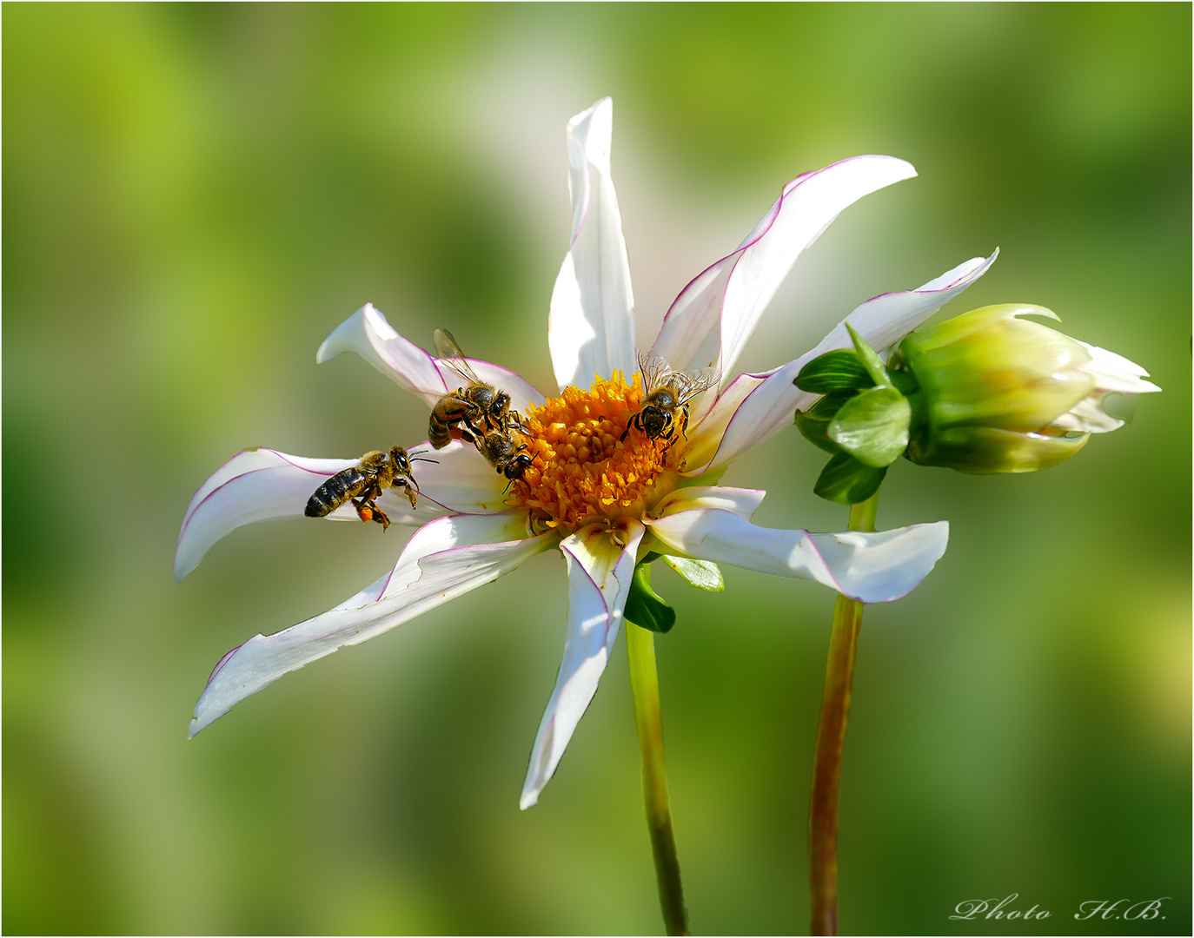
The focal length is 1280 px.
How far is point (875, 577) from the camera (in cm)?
11.9
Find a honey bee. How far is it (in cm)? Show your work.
Position in the image: (367, 485)
Edges: (303, 512), (433, 459)
Apparent size = √((433 - 303)² + (512 - 459)²) = 140 px
Actual size ≈ 1.7 cm
Distance from the camera = focal length × actual size / apparent size = 1280 × 1.7 / 140 = 15.5 cm
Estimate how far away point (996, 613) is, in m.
0.20
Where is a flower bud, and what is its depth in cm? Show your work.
Position in the image: (1008, 392)
Edges: (910, 394), (1158, 389)
Apparent size = √((1158 - 910)² + (394 - 389)²) = 248 px
Actual size ≈ 2.5 cm
Distance from the camera = focal length × actual size / apparent size = 1280 × 2.5 / 248 = 12.9 cm
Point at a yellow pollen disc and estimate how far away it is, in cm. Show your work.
Position in the image: (593, 457)
Edges: (511, 492), (679, 432)
Apparent size = √((679 - 511)² + (492 - 432)²) = 178 px
Actual size ≈ 2.1 cm
Distance from the camera = focal length × actual size / apparent size = 1280 × 2.1 / 178 = 15.1 cm
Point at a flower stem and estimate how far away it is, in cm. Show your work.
Position in the image: (833, 746)
Edges: (812, 932), (859, 503)
Apparent size = √((859 - 812)² + (932 - 503)²) = 432 px
Actual size ≈ 4.6 cm
Distance from the camera = focal length × actual size / apparent size = 1280 × 4.6 / 432 = 13.6 cm
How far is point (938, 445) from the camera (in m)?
0.13
